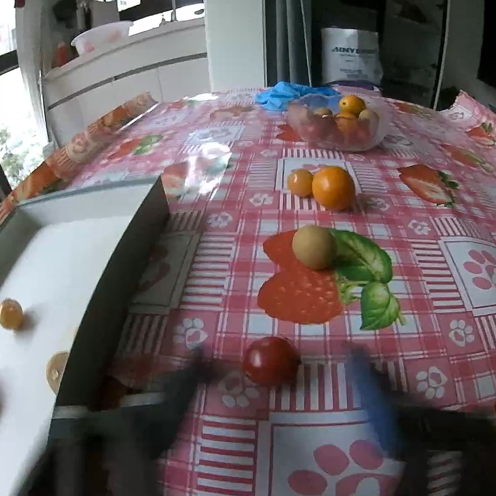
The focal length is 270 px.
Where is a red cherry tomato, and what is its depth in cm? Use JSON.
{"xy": [271, 365], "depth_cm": 10.4}
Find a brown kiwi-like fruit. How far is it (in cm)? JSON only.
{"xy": [313, 252], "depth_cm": 15.2}
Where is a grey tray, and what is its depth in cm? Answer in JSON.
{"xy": [131, 260], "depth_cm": 14.4}
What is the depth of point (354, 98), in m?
0.269
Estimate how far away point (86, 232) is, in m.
0.189
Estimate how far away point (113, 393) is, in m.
0.110
